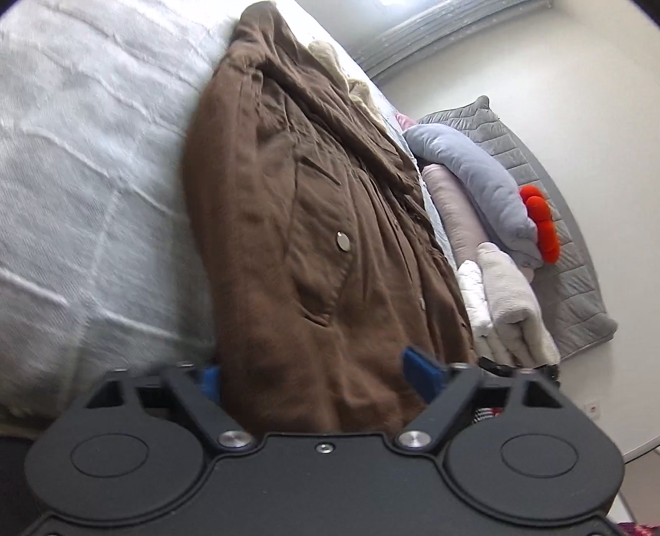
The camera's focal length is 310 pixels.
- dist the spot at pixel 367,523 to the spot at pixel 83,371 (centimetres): 10.8
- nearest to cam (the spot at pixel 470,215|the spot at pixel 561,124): spot at pixel 470,215
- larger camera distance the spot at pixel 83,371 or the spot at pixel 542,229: spot at pixel 542,229
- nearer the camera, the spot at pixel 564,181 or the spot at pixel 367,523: spot at pixel 367,523
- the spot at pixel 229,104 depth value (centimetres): 18.2
